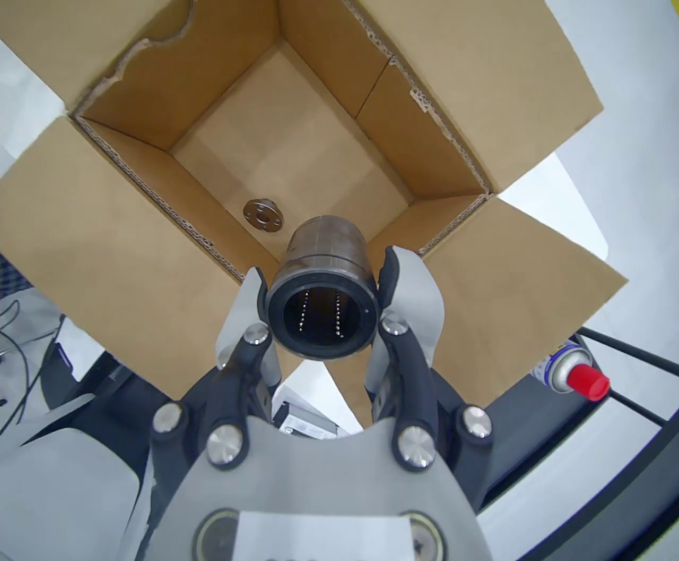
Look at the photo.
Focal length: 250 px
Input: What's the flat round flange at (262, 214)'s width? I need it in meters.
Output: ~0.054 m
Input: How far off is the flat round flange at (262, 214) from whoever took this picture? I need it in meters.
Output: ~0.339 m
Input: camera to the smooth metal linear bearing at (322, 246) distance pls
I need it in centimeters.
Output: ~11.2 cm
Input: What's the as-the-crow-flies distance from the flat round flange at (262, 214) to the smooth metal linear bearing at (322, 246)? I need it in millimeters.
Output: ~252 mm
